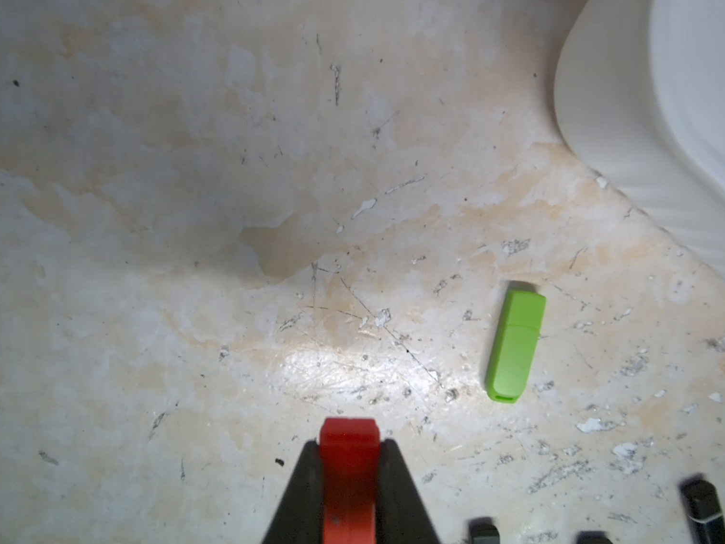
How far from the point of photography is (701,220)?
0.419ft

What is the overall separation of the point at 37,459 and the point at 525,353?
274mm

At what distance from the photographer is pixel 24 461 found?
17.9 cm

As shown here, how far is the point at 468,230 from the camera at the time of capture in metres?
0.166

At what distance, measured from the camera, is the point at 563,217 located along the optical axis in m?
0.167

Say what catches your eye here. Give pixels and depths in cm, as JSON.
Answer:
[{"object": "tabletop", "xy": [159, 232], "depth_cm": 16.0}, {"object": "red usb flash drive", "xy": [350, 502], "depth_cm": 8.0}]

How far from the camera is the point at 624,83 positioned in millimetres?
104

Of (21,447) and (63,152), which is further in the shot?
(21,447)

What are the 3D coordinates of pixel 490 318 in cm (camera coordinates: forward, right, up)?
(17.5, 6.9, -2.4)

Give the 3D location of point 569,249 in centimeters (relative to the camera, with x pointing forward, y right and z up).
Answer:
(17.0, 10.9, 1.1)

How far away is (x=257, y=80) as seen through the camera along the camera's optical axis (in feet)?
0.492

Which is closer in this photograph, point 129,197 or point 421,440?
point 129,197

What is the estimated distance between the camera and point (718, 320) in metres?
0.180

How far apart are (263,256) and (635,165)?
0.164 m

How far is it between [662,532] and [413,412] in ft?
0.597

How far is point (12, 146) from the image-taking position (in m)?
0.151

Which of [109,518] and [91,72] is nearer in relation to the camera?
[91,72]

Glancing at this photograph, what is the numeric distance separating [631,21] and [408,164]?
8.8cm
